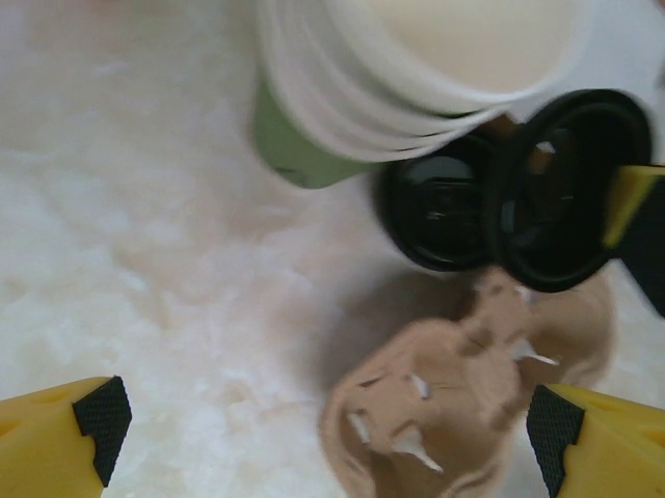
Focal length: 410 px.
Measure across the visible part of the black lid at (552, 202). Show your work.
Real size ≈ 8.6 cm
Endpoints: (520, 281), (600, 90)
Apparent size = sqrt((600 - 520)^2 + (281 - 90)^2) = 207 px
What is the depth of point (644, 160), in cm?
18.3
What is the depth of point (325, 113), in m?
0.133
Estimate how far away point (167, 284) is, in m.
0.220
